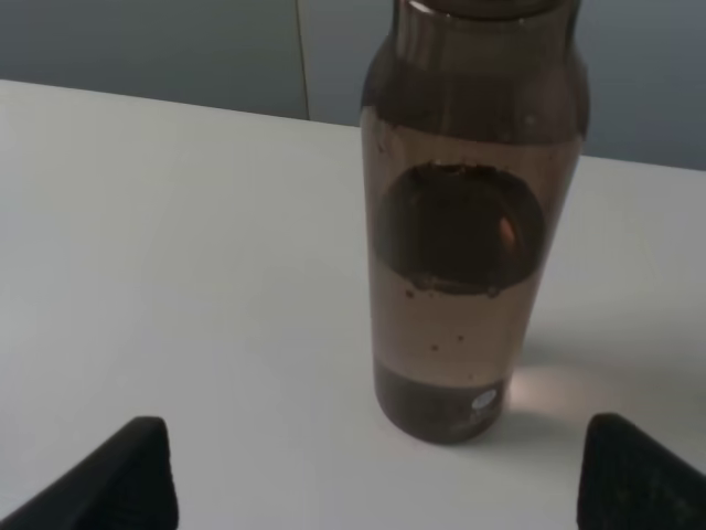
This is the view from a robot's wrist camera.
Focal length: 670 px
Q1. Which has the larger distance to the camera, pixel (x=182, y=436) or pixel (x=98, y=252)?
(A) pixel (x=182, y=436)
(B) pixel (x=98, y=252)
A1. B

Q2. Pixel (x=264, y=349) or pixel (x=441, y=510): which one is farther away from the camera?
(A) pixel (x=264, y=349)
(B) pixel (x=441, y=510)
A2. A

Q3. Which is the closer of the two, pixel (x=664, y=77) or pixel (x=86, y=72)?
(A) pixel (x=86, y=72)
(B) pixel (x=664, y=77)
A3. B

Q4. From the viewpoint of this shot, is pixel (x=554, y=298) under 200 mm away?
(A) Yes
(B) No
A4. B

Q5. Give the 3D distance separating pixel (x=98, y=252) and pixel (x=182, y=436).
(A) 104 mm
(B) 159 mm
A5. B

